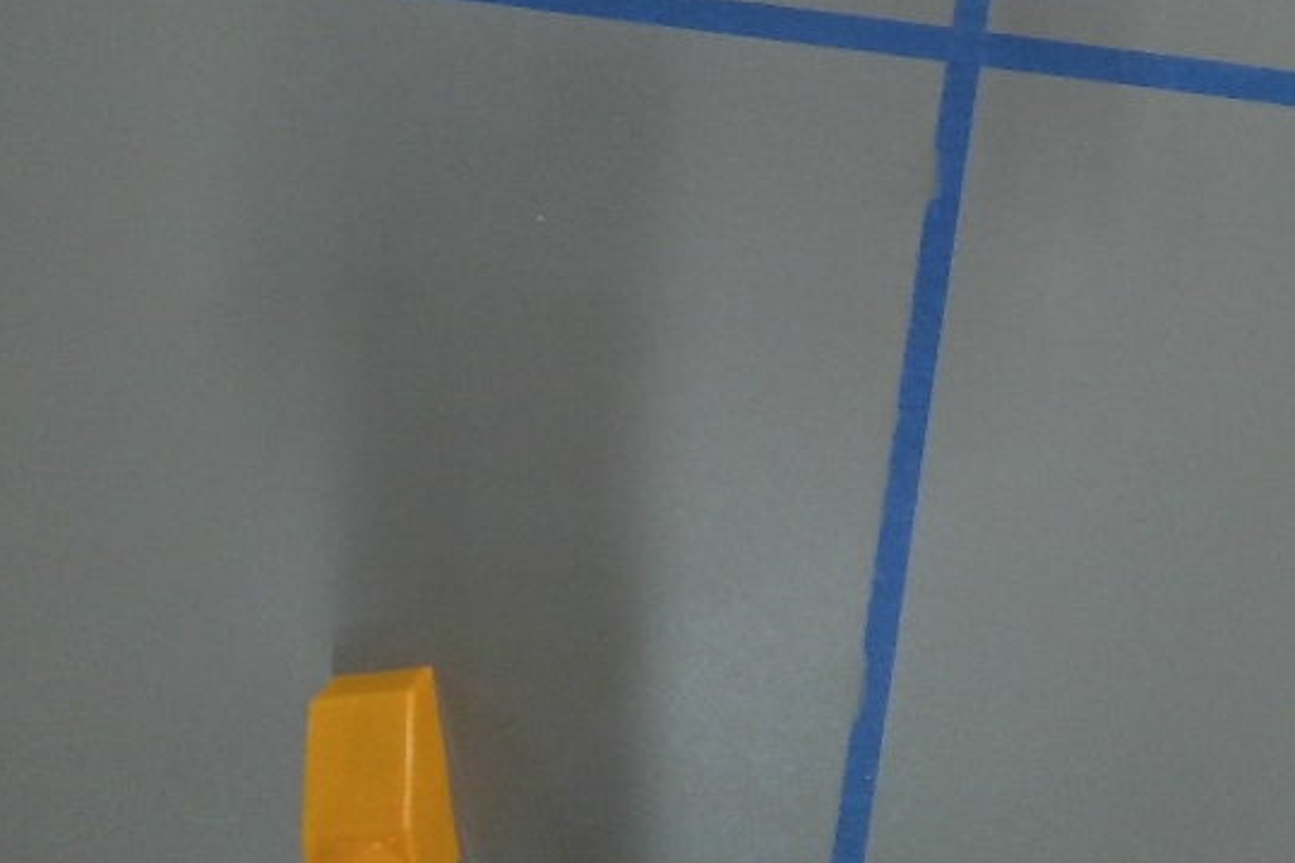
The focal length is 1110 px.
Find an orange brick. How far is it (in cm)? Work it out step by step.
Location: (378, 777)
Edges: (303, 778), (450, 778)
Size in pixels = 450 − 303 = 147 px
Actual size ≈ 4.3 cm
Depth = focal length × actual size / size in pixels = 1110 × 4.3 / 147 = 32.5 cm
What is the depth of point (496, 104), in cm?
32.8
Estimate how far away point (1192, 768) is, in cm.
33.5
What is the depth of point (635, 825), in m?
0.340
